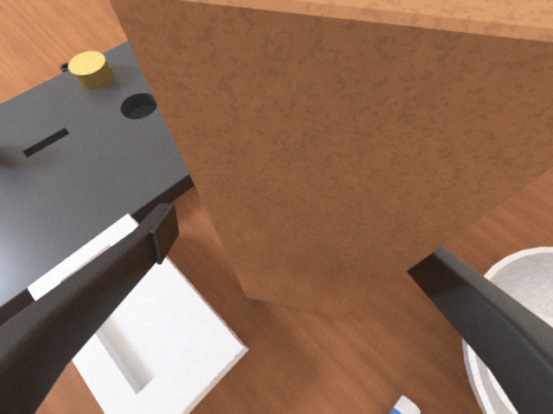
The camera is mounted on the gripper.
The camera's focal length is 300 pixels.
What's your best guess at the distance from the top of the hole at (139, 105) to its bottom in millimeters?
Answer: approx. 13 mm
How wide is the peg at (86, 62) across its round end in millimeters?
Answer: approx. 29 mm
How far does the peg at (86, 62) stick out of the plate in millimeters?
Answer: approx. 15 mm
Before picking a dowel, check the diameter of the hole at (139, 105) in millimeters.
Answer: approx. 29 mm
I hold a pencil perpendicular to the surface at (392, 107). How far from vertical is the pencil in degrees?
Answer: approx. 90°
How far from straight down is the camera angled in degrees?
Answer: approx. 27°
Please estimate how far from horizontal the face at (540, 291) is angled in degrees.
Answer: approx. 44°
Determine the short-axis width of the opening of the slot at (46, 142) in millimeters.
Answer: approx. 8 mm
